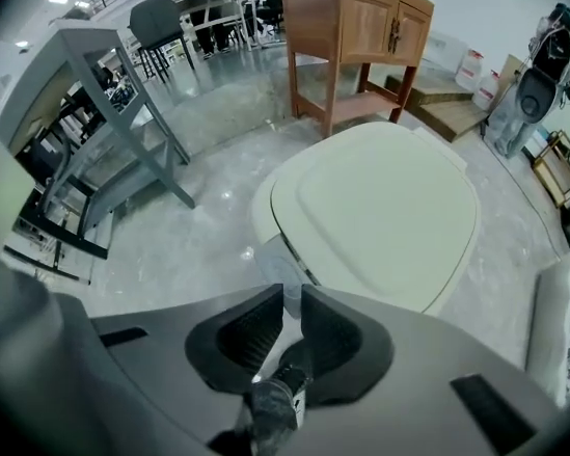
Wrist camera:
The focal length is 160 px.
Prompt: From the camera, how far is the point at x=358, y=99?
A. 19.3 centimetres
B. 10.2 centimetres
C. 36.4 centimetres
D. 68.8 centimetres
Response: D

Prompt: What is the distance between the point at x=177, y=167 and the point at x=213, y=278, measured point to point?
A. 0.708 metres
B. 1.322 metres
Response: A

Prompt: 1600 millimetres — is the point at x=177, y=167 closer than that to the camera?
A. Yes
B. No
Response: A

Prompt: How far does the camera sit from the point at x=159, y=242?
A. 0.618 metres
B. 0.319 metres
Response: A

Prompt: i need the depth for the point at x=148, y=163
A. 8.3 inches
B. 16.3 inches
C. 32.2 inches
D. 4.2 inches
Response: B

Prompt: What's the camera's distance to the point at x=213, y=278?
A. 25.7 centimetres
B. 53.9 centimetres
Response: B

